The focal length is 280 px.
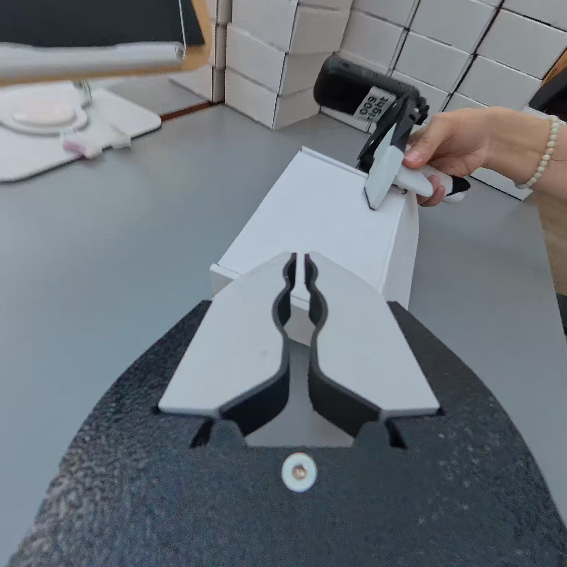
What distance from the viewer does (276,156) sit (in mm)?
425

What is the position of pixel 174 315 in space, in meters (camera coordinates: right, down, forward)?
(-0.086, 0.025, 0.234)

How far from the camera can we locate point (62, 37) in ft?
0.802

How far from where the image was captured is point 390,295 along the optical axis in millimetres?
194

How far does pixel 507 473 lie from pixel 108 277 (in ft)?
0.891

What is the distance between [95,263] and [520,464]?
29.0cm

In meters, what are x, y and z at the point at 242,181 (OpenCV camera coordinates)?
(-0.052, -0.133, 0.368)

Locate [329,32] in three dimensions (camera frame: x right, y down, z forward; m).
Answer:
(0.073, -0.389, 0.427)

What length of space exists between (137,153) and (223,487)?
1.332 ft

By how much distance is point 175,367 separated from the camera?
0.074m

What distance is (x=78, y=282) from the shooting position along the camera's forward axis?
0.778 feet

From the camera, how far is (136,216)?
294mm

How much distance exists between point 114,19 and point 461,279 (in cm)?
44.5

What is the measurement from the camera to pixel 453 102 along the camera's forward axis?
46.5 centimetres

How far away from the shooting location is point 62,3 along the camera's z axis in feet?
0.789

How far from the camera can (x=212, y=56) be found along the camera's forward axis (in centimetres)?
44.1

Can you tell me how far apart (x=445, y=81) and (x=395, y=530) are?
0.606 metres

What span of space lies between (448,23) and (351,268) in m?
0.483
